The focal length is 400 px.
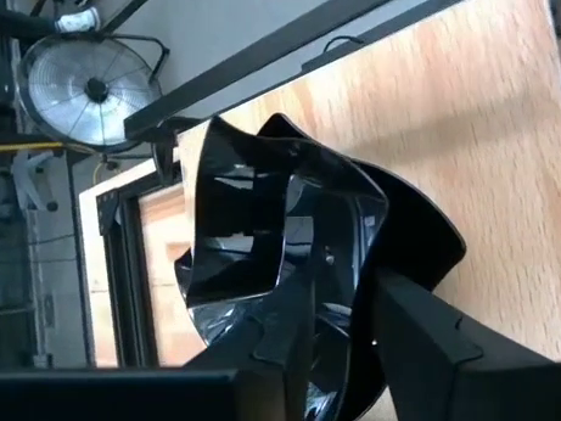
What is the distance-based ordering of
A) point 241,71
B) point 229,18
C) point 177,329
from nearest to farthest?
point 241,71, point 177,329, point 229,18

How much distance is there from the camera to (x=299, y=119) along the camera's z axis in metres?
0.18

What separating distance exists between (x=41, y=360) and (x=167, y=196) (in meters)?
3.85

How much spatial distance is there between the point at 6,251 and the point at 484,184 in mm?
4453

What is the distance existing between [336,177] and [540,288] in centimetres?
7.6

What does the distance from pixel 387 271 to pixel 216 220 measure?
58 millimetres

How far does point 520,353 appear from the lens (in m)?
0.06

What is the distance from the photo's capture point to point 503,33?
124mm

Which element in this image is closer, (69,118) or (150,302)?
(150,302)

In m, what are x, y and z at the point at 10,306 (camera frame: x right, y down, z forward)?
(-2.431, 0.863, 3.693)

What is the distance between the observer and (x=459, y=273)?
13.3 centimetres

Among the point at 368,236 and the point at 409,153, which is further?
the point at 409,153

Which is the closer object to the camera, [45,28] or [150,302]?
[150,302]

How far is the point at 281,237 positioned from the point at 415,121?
2.70 inches

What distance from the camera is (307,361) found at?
0.09 m

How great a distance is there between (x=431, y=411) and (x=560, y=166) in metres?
0.09

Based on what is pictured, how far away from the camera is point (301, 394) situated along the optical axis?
3.06 inches

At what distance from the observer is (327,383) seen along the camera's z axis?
0.10 metres

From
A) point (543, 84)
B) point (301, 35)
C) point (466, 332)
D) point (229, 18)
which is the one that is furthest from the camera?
point (229, 18)

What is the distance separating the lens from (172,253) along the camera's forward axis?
1.690 feet

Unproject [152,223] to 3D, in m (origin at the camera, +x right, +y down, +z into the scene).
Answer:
(-0.171, 0.017, 0.542)

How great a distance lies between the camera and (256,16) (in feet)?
5.61

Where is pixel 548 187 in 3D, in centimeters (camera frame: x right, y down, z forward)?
(8.3, -0.7, 11.7)
